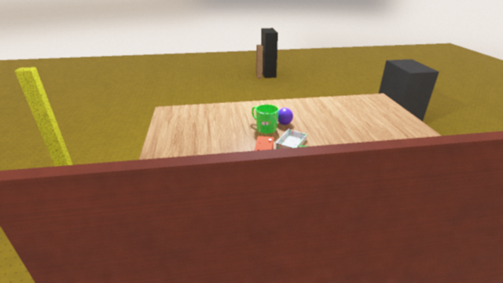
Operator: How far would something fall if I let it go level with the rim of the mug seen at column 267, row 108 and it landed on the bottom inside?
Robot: 7.9 cm
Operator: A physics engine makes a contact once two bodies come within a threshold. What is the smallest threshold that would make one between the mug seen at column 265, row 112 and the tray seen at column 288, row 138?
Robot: 5.0 cm
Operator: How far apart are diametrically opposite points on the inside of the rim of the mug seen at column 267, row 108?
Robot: 8.2 cm
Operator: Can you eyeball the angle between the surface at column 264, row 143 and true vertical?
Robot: 89°
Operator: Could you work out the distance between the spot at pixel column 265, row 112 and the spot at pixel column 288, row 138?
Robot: 15.1 cm
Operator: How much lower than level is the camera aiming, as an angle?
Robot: 31°
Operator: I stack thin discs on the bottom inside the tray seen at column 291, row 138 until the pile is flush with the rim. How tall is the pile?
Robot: 1.9 cm
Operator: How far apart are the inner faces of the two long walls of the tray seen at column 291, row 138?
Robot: 6.8 cm
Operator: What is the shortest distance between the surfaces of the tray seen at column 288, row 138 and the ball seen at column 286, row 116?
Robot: 5.1 cm
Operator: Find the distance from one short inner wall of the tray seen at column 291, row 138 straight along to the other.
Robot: 10.3 cm
